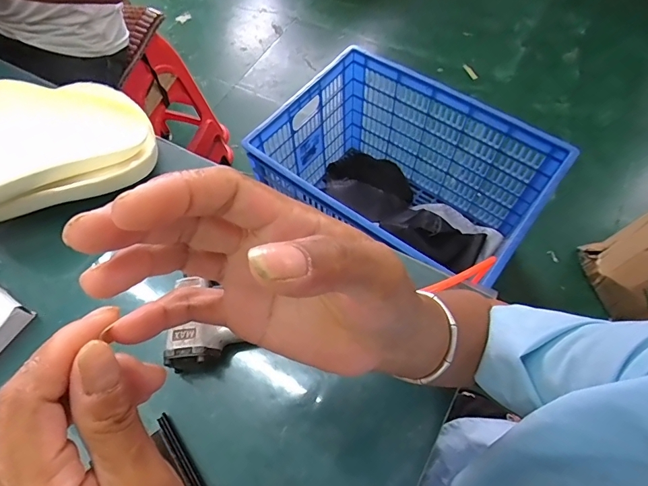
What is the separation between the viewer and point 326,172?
149.3 cm

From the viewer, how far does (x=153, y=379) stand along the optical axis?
0.563 ft

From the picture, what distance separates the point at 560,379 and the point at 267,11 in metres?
2.228

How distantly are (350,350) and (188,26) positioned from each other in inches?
88.36

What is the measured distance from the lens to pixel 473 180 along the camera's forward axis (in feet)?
4.104

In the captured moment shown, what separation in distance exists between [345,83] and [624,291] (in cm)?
97.9

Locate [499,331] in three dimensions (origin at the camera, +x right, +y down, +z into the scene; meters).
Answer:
(0.131, 0.066, 0.299)

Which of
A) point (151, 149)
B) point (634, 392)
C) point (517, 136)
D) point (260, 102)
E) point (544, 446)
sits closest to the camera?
point (634, 392)

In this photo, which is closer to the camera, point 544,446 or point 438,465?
point 544,446

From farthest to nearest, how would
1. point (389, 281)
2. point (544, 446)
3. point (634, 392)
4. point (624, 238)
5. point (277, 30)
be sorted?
point (277, 30) → point (624, 238) → point (544, 446) → point (634, 392) → point (389, 281)

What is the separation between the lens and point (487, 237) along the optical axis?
129.8 centimetres

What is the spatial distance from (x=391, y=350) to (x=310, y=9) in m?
2.246

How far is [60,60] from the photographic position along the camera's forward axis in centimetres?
88.2

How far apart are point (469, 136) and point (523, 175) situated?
0.183m

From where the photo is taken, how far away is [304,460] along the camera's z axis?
37.3cm

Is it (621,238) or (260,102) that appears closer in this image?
(621,238)

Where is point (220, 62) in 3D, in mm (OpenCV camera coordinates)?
(-482, -839, 1867)

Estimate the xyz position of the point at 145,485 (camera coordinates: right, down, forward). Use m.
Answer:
(-0.063, 0.086, 0.143)

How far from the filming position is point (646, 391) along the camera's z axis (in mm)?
187

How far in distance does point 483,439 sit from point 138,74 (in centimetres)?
108.6

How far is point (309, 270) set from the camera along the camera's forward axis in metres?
0.124

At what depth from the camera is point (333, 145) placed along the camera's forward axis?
141.0 cm

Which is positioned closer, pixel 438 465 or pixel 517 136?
pixel 438 465
